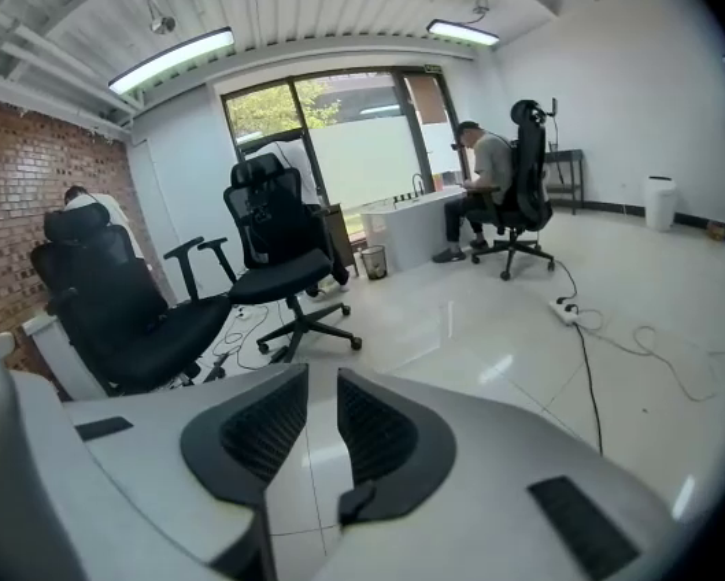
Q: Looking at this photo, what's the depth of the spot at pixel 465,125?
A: The camera is 126.5 cm from the spot at pixel 465,125.
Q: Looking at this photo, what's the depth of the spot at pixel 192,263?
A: The camera is 203.8 cm from the spot at pixel 192,263.
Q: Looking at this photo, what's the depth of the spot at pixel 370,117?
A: The camera is 233.4 cm from the spot at pixel 370,117.
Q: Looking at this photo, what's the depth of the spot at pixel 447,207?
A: The camera is 173.2 cm from the spot at pixel 447,207.
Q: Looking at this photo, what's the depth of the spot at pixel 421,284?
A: The camera is 163.8 cm from the spot at pixel 421,284.
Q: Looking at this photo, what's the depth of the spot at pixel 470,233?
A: The camera is 195.1 cm from the spot at pixel 470,233.
